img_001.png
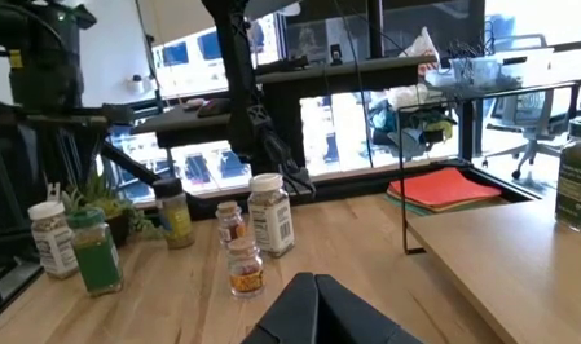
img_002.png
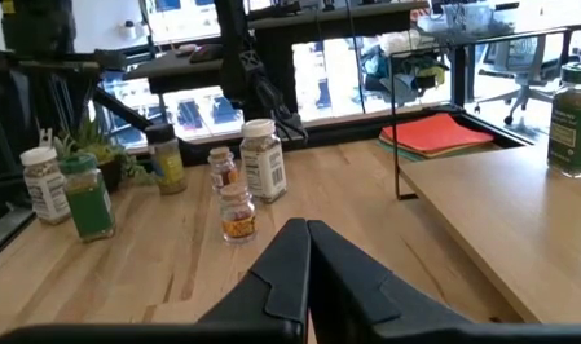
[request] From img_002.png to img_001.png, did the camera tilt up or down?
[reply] up
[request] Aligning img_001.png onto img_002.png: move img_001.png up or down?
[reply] up
